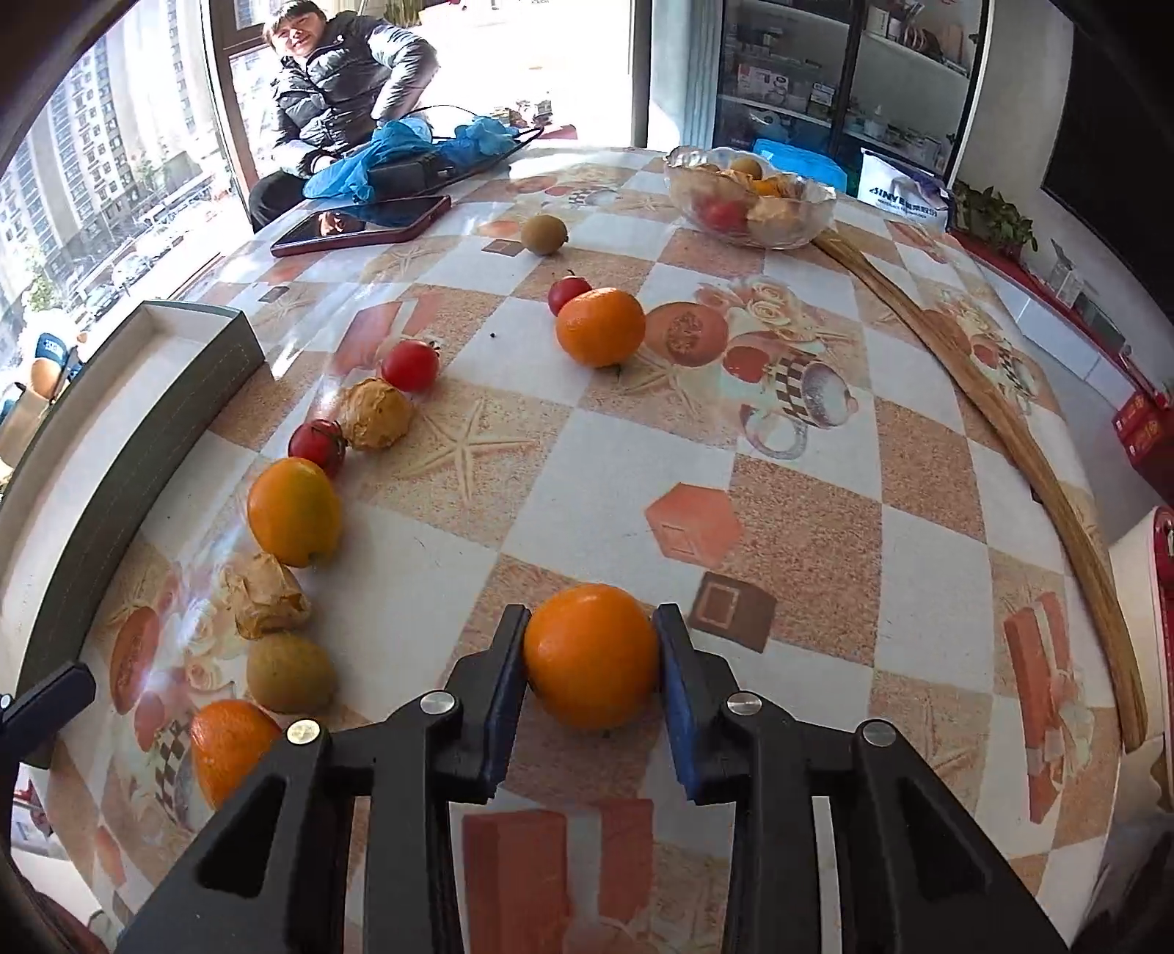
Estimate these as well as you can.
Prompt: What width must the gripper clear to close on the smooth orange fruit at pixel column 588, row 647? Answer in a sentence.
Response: The real width of the smooth orange fruit at pixel column 588, row 647 is roughly 3.1 cm.

